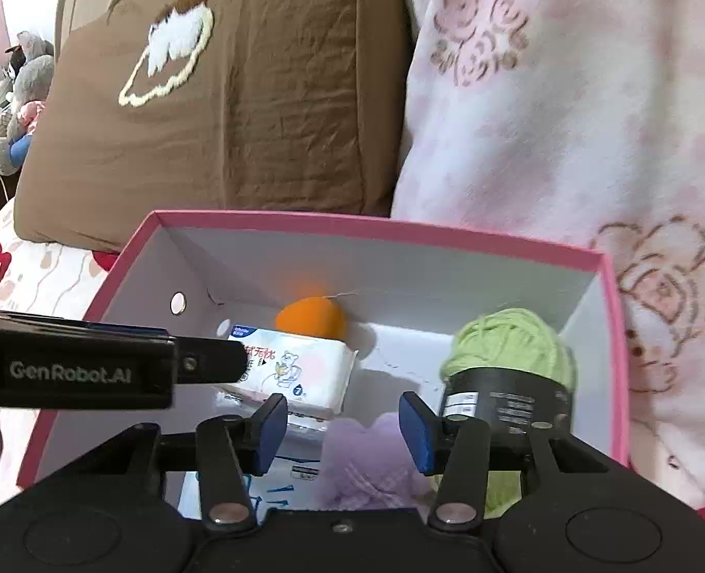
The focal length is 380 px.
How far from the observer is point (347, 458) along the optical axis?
174mm

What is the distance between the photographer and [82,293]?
35.9 centimetres

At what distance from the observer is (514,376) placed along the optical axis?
17.2cm

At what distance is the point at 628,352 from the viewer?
0.186m

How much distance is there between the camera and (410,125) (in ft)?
0.809

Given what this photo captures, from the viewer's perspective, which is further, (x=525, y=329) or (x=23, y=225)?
(x=23, y=225)

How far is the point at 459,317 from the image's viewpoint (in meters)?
0.246

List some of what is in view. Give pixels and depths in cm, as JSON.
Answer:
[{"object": "white tissue pack", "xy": [299, 371], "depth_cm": 21.2}, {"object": "brown pillow", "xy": [229, 92], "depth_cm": 23.2}, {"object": "black label", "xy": [510, 401], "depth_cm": 16.6}, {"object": "orange sponge", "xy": [312, 317], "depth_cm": 25.6}, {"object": "pink-rimmed white box", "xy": [374, 229], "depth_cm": 20.1}, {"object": "pink floral blanket", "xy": [575, 113], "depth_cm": 15.3}]

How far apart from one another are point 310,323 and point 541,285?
5.83 inches

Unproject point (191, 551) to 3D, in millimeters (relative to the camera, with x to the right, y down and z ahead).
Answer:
(-24, 39, 43)

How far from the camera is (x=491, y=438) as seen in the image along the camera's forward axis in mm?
84

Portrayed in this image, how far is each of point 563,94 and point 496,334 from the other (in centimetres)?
12.9

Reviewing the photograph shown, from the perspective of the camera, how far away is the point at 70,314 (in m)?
0.346

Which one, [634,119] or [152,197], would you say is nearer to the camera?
[634,119]

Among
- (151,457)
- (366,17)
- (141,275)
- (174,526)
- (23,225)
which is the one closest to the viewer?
(174,526)

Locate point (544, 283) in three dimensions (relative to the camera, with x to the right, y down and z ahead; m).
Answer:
(0.106, -0.003, 0.194)

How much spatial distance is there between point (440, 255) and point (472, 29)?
12.8 cm

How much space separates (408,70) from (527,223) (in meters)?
0.137
